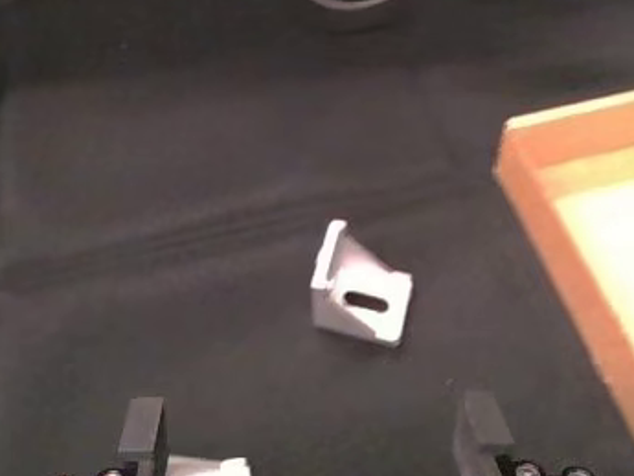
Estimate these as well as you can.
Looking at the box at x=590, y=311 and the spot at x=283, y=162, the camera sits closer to the box at x=590, y=311.
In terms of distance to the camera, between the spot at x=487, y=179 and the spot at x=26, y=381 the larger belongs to the spot at x=487, y=179.
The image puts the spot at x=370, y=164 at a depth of 39.8 centimeters.
